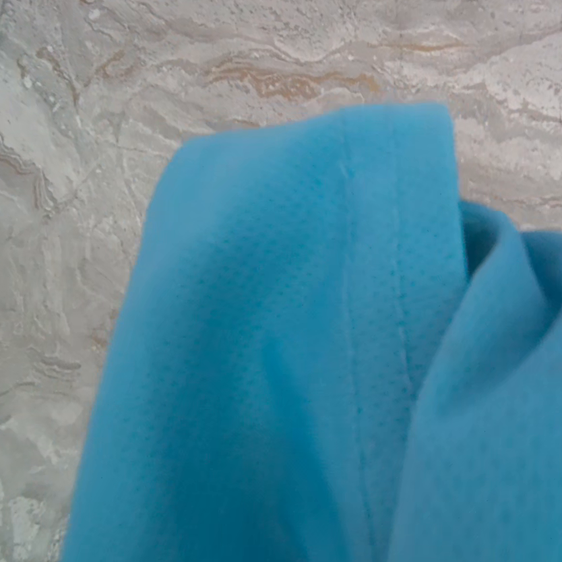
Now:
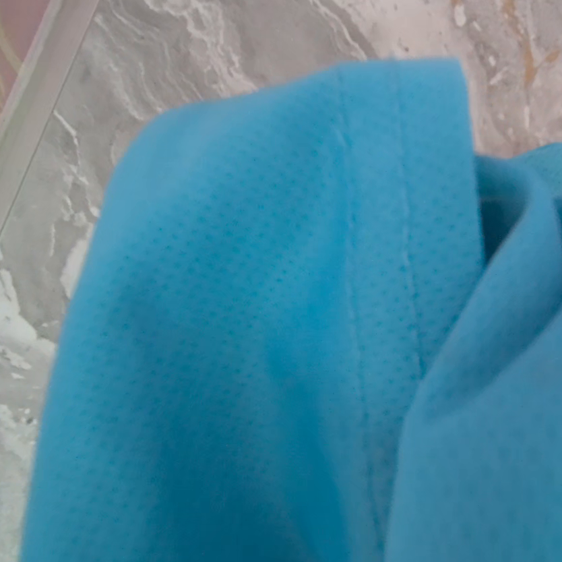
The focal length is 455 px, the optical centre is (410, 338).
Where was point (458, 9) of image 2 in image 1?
[26, 78]
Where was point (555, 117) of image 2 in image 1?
[96, 115]
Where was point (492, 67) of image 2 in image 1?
[53, 102]
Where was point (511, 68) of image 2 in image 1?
[64, 98]
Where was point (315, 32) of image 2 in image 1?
out of view
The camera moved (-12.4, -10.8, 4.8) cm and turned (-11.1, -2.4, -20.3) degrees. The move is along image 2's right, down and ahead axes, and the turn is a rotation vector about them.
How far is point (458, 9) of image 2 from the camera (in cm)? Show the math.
Match in image 1: (26, 78)
Lens distortion: small, but non-square pixels can throw off triangulation
Depth by eye ~ 13.3 cm
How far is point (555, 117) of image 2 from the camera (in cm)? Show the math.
Match in image 1: (96, 115)
Lens distortion: small, but non-square pixels can throw off triangulation
Depth by eye ~ 12.9 cm
